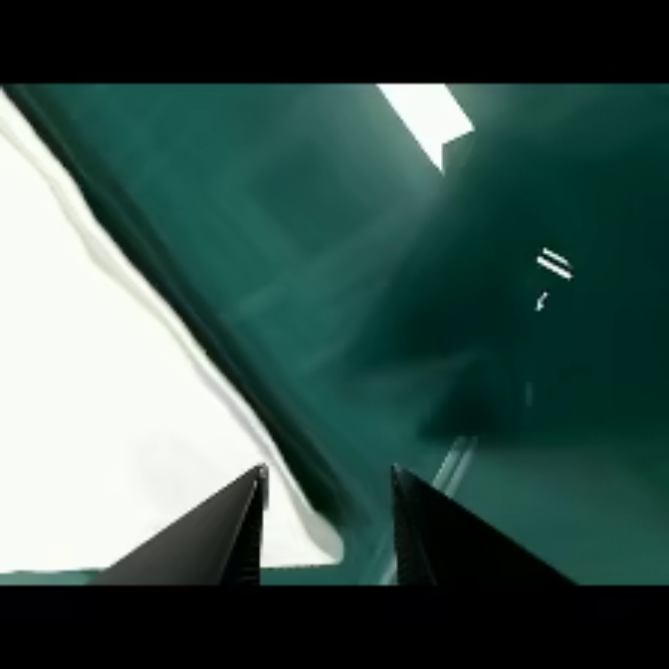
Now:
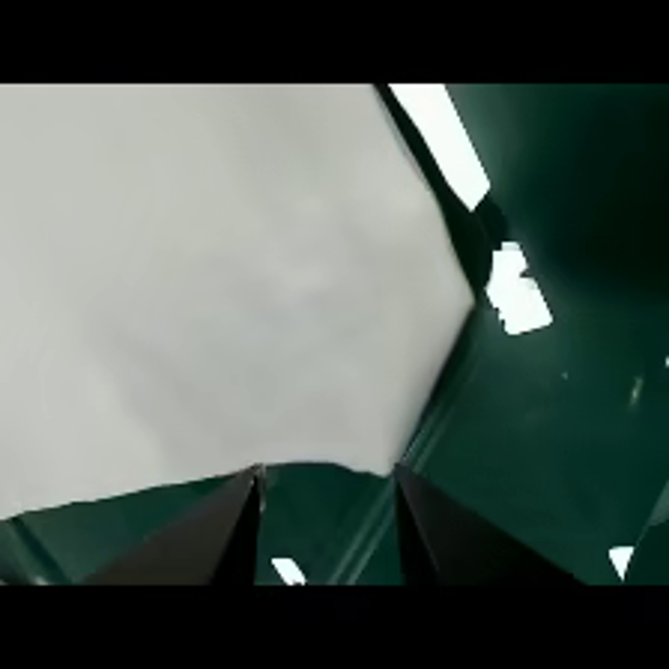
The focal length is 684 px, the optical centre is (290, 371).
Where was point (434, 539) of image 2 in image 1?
on the gripper
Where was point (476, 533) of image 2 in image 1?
on the gripper
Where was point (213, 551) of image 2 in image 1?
on the gripper
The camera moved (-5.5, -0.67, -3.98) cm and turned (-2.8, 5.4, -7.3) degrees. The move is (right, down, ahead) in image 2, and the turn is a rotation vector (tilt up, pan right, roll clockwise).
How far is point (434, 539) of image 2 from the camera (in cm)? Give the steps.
Match in image 1: it moves with the camera, so can't triangulate
Depth by eye ≈ 14.7 cm
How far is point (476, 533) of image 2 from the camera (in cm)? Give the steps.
Match in image 1: it moves with the camera, so can't triangulate
Depth by eye ≈ 14.6 cm
